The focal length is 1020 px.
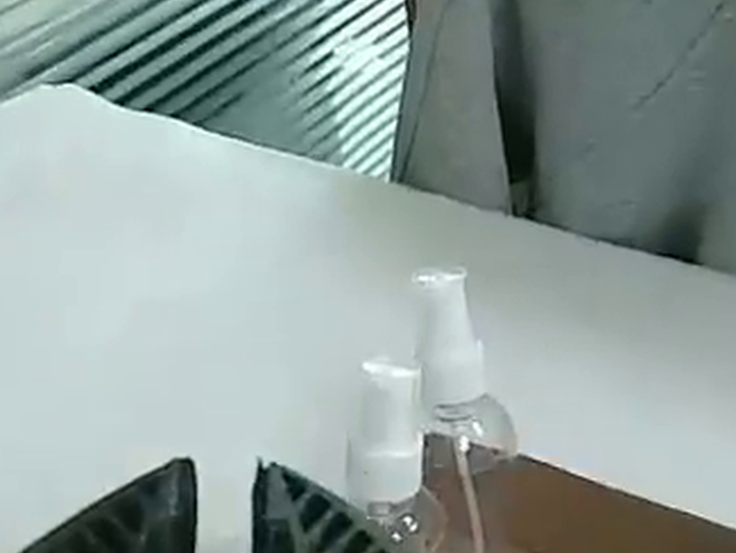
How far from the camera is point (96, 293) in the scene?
1.768 ft

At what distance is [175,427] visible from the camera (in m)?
0.464

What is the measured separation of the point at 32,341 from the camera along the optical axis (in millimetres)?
511

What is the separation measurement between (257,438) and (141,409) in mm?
60

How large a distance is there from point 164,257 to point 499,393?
0.663 ft

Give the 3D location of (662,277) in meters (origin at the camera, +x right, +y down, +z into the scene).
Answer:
(0.155, 0.001, 0.563)

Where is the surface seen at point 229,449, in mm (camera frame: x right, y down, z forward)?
(-62, 78, 454)

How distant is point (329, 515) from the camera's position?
119 millimetres

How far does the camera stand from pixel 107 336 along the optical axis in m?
0.512

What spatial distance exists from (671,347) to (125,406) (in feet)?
0.887

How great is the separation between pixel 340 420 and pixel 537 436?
89 millimetres

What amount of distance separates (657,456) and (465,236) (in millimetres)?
179

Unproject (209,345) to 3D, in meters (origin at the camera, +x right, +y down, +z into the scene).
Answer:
(-0.080, 0.035, 0.508)

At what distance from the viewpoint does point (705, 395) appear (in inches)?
19.53

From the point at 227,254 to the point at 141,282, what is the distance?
0.053 metres

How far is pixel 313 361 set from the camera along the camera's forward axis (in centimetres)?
50.1

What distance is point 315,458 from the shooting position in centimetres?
44.9

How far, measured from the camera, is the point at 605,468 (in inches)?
17.97
